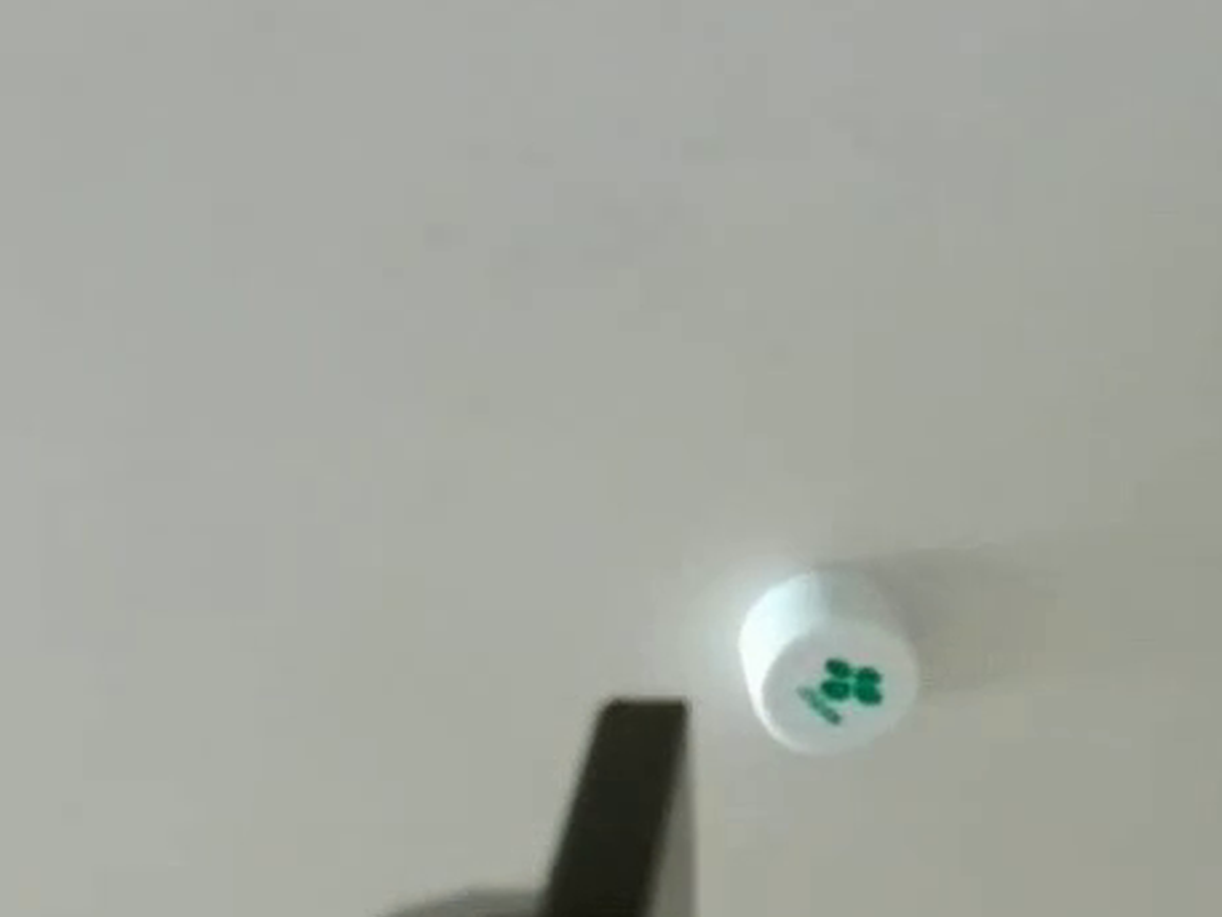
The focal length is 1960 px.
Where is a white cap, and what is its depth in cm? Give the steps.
Position in the image: (822, 648)
Opposite edges: (788, 582), (864, 744)
Size in the image = √((864 − 788)² + (744 − 582)²) = 179 px
Physical size ≈ 3.2 cm
Depth = focal length × physical size ÷ size in the image = 1960 × 3.2 ÷ 179 = 35.0 cm
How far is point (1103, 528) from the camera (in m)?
0.35
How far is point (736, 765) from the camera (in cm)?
36.2
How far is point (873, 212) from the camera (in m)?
0.31
